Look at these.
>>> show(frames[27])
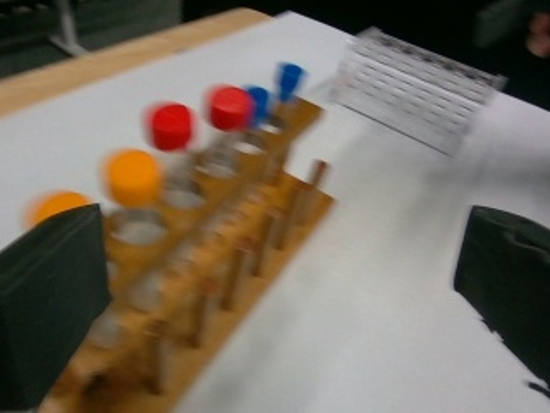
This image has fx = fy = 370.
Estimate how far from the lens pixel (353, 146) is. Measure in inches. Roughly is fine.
16 in
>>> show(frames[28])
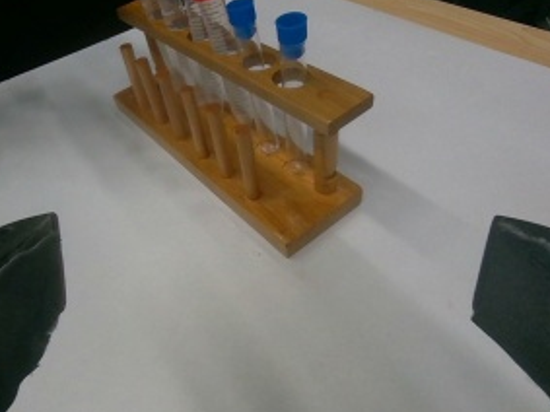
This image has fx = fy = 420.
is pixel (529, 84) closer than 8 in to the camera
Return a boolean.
false
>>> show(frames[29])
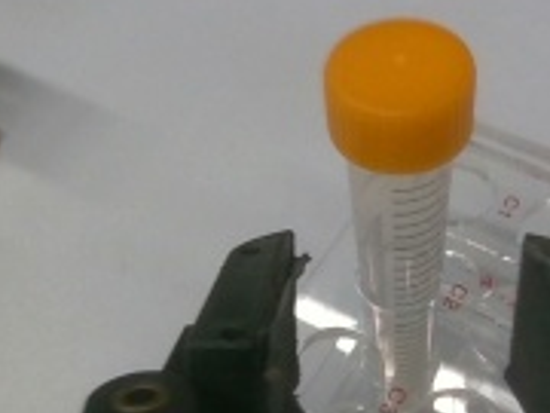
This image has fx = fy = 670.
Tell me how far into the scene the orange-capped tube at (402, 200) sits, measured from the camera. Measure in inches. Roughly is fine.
4 in
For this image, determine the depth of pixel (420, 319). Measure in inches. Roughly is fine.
5 in
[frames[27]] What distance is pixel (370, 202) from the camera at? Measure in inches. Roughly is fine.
14 in
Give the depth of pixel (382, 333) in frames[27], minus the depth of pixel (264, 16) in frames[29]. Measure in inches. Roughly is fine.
-2 in
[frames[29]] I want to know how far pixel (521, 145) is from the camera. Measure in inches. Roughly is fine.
9 in
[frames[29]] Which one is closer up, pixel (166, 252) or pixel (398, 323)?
pixel (398, 323)
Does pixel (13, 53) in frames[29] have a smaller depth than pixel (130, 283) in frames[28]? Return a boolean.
false
